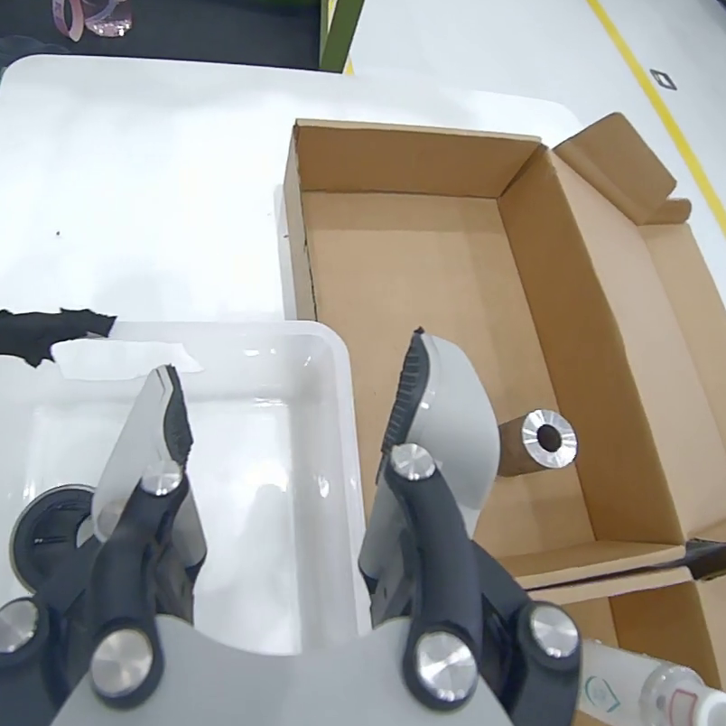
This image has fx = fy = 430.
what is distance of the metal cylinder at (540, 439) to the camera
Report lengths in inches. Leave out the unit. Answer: 11.1
